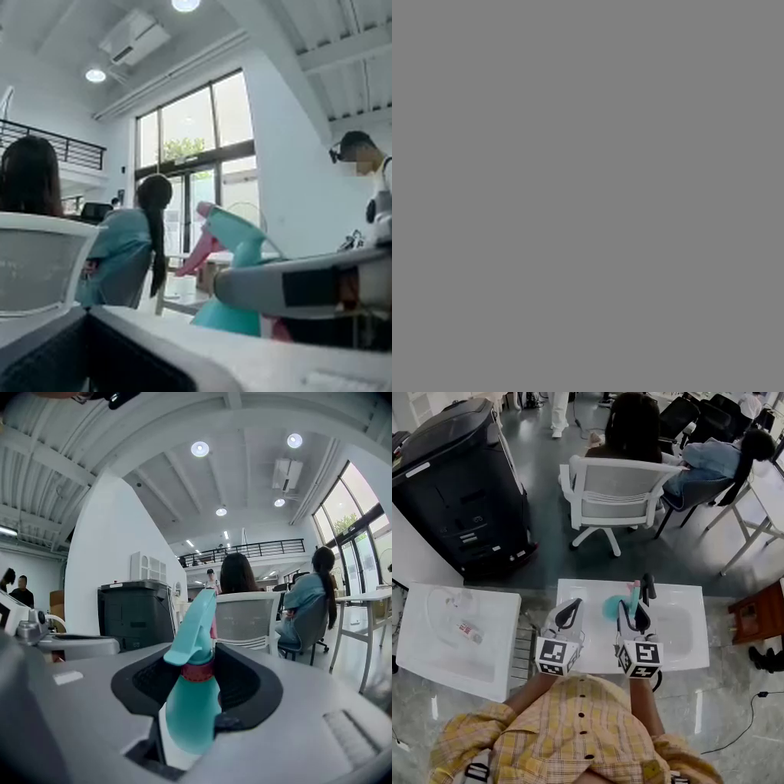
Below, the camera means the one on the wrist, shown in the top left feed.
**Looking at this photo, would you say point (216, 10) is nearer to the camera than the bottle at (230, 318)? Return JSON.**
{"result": false}

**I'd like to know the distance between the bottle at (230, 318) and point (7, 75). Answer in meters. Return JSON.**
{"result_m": 6.358}

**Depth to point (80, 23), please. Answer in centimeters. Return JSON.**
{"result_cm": 409.0}

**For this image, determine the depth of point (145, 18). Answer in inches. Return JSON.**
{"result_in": 159.9}

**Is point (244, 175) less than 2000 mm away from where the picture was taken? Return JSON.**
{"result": false}

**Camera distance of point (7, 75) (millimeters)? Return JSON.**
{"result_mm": 4037}

